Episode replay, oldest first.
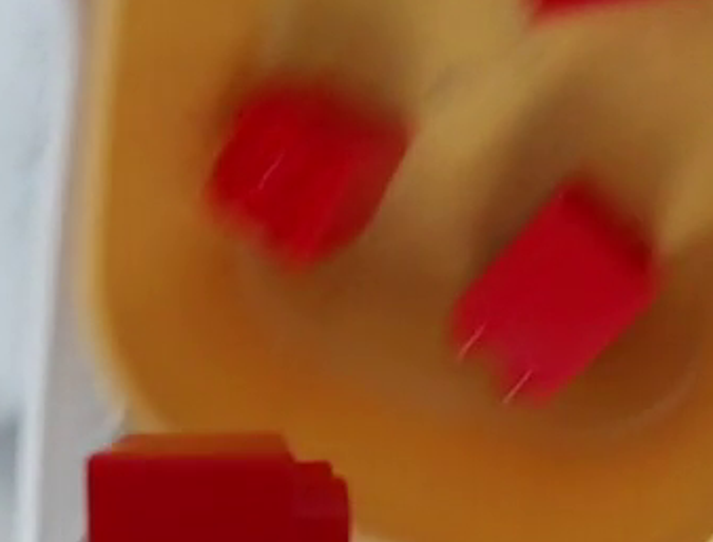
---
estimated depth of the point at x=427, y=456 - 22.3 centimetres
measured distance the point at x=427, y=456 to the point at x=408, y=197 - 6.8 centimetres
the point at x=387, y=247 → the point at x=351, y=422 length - 4.8 centimetres
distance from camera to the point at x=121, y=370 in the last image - 20.7 centimetres
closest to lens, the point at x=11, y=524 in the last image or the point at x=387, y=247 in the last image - The point at x=387, y=247 in the last image
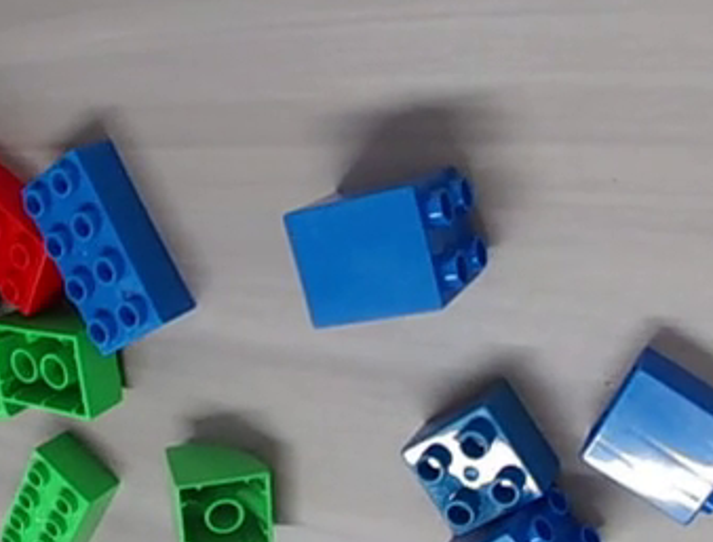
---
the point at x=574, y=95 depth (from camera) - 22.0 centimetres
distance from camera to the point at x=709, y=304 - 21.9 centimetres
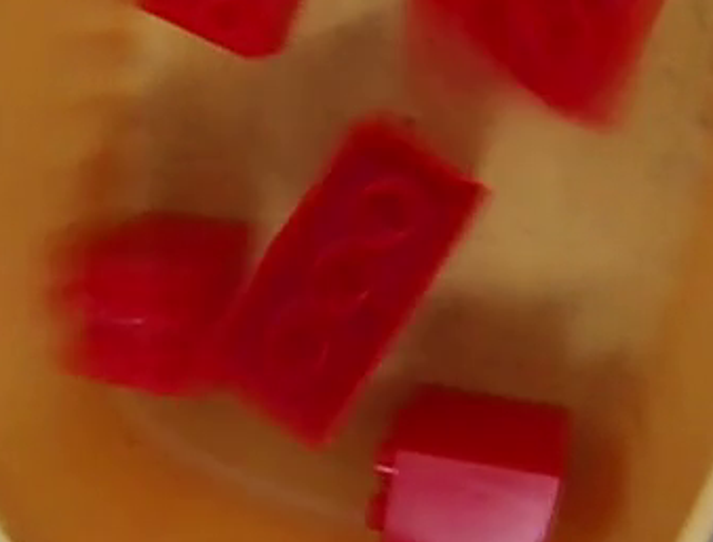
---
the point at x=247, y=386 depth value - 20.1 centimetres
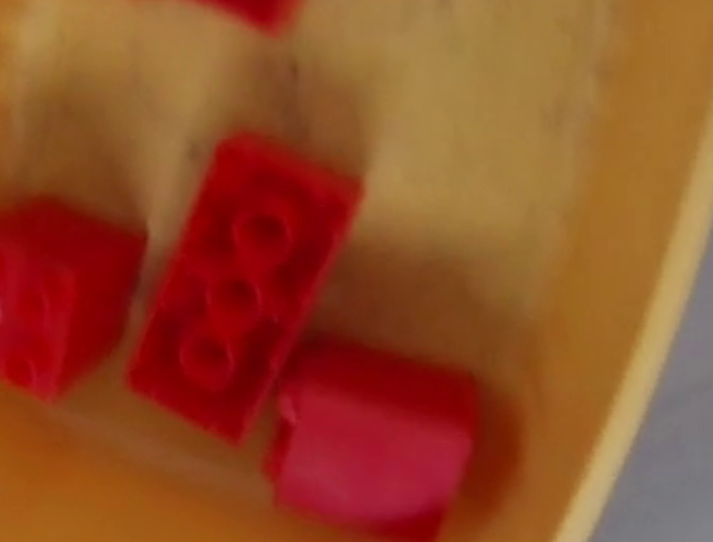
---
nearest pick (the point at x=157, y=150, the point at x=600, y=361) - The point at x=600, y=361
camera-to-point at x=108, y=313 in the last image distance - 20.5 centimetres
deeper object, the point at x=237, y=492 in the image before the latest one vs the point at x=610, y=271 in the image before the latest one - The point at x=237, y=492 in the image before the latest one
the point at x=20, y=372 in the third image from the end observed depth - 31.1 centimetres
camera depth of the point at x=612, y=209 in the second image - 22.4 centimetres
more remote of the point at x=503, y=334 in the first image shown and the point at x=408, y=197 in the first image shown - The point at x=408, y=197 in the first image shown
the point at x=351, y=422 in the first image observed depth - 23.4 centimetres
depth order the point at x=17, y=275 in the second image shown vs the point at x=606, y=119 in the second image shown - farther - The point at x=17, y=275 in the second image shown
